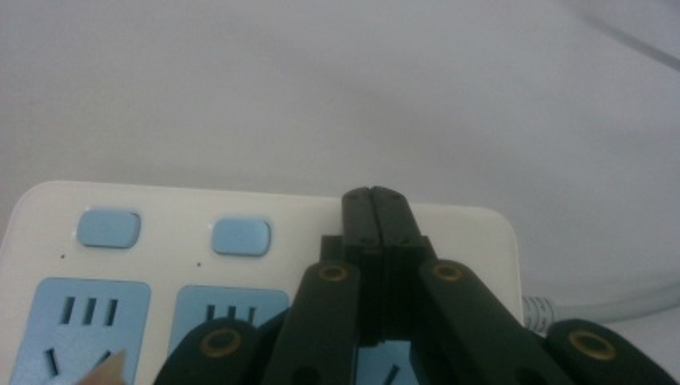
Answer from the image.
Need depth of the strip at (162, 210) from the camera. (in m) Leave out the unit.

0.113

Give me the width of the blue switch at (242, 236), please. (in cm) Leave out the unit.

1.2

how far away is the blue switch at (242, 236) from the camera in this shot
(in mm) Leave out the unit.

111

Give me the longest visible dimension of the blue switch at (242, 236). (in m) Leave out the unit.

0.018

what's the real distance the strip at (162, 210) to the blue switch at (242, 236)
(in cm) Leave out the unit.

2.8

